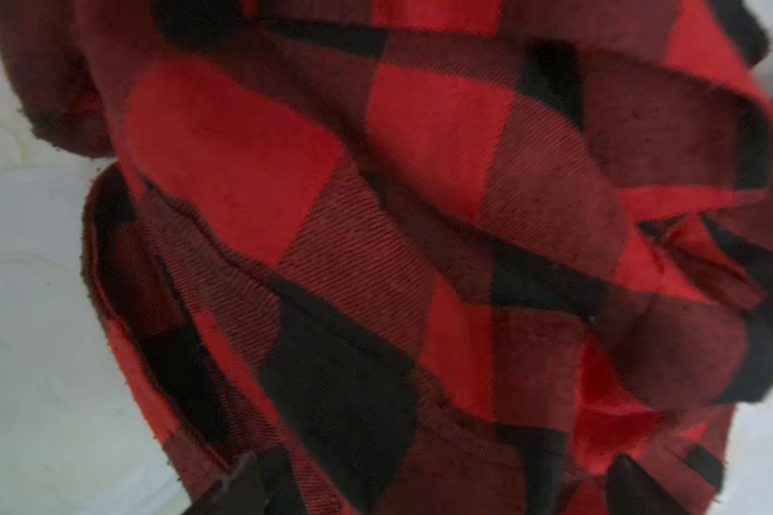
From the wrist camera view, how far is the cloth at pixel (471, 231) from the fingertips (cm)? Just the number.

6.2

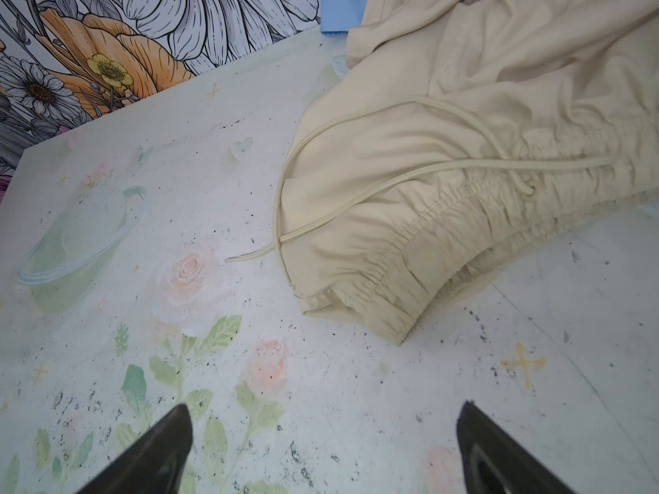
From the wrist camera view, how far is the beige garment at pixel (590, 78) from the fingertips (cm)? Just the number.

23.8

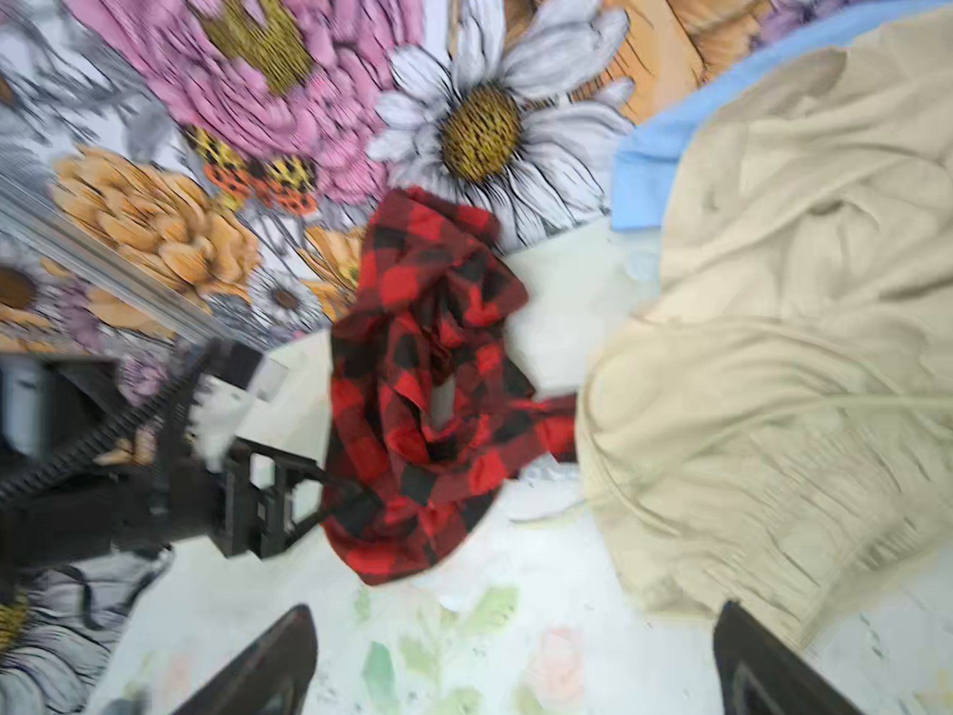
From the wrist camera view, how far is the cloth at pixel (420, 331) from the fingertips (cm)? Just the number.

37.2

